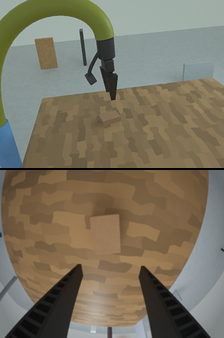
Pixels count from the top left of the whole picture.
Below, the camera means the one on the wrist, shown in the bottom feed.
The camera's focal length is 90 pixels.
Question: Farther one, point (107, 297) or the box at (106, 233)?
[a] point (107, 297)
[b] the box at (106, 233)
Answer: a

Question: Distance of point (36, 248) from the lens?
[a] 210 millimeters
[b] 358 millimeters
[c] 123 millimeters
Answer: a

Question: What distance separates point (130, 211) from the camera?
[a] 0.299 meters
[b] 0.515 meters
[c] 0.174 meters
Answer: c

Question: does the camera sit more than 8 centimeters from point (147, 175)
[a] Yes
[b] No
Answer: a

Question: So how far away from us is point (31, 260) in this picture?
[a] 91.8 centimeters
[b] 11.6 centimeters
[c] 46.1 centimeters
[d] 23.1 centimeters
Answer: d

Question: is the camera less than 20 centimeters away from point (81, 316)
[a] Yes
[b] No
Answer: b

